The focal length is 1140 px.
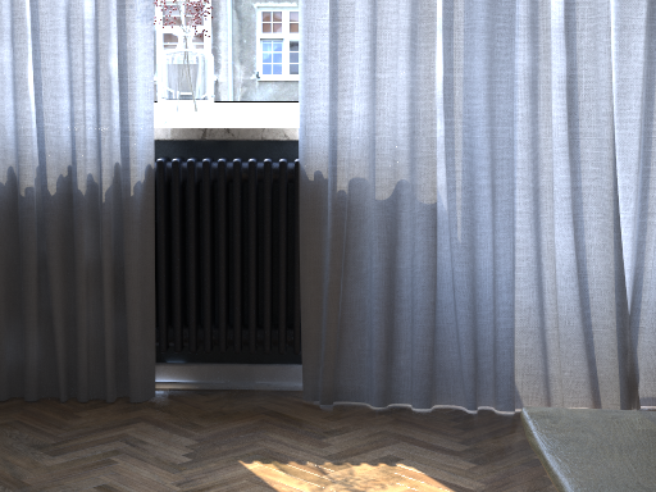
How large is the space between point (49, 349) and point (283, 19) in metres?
1.30

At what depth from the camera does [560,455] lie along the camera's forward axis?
1290 mm

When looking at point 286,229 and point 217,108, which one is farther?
point 217,108

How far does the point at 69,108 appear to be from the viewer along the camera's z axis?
336 cm

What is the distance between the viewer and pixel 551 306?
3353 millimetres

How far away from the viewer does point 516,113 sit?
333 centimetres

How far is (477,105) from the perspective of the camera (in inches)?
132

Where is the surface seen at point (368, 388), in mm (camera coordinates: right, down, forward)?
(122, 435, 3459)

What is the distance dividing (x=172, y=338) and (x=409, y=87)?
41.5 inches

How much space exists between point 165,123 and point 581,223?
4.24 feet

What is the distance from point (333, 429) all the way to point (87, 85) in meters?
1.24

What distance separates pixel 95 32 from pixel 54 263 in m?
0.69

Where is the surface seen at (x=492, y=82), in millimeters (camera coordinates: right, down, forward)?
(471, -469, 3311)

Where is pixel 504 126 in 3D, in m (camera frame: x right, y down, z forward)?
(0.50, -0.34, 3.30)

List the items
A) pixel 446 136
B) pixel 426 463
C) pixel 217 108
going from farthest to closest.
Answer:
pixel 217 108 → pixel 446 136 → pixel 426 463

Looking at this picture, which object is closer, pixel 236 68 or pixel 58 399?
pixel 58 399

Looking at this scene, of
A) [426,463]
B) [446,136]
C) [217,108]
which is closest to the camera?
[426,463]

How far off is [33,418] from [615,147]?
1.87m

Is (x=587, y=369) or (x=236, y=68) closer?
(x=587, y=369)

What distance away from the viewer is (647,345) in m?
3.46

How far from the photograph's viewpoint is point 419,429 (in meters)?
3.23

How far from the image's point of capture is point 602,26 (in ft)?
10.9

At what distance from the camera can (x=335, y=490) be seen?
2723 millimetres
